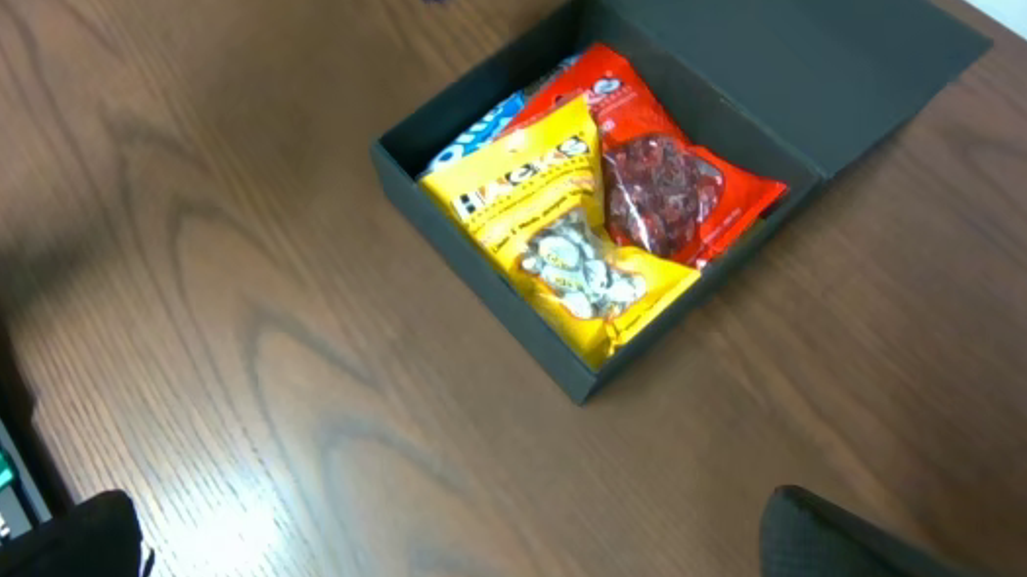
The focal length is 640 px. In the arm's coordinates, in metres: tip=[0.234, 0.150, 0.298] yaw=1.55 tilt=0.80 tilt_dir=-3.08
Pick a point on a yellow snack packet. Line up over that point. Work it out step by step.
Yellow snack packet: pixel (517, 192)
Going straight down, the gripper lands at: (481, 546)
Offset right in the picture ≈ 0.025 m
Offset up in the picture ≈ 0.196 m
Picture right, in the arm's axes = (cos(yaw), sin(yaw)) = (cos(1.55), sin(1.55)) = (0.021, 1.000)
Picture up, in the arm's axes = (-sin(yaw), cos(yaw)) = (-1.000, 0.021)
Move = offset right × picture right + offset up × picture up = 0.025 × (0.021, 1.000) + 0.196 × (-1.000, 0.021) = (-0.195, 0.029) m
New position = tip + move = (0.234, 0.150) + (-0.195, 0.029) = (0.039, 0.179) m
Distance to move = √((-0.195)² + 0.029²) = 0.197 m
Lined up to begin with (within 0.02 m)? 0.197 ≥ 0.02, so no
